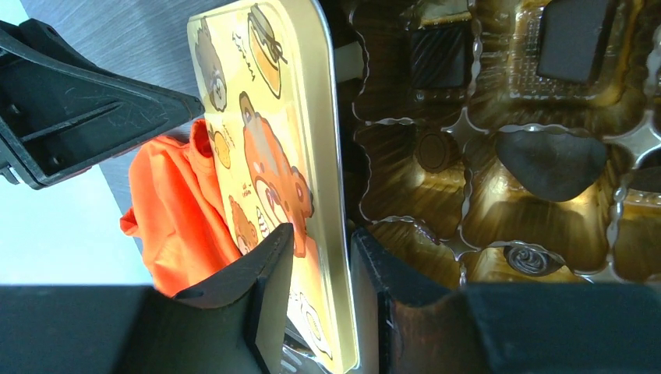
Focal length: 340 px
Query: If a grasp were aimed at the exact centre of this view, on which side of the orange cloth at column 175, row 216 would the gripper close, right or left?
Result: right
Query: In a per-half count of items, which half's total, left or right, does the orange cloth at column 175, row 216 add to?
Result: left
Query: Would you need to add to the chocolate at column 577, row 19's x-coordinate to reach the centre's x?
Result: no
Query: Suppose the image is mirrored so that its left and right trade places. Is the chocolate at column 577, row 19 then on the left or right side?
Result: left
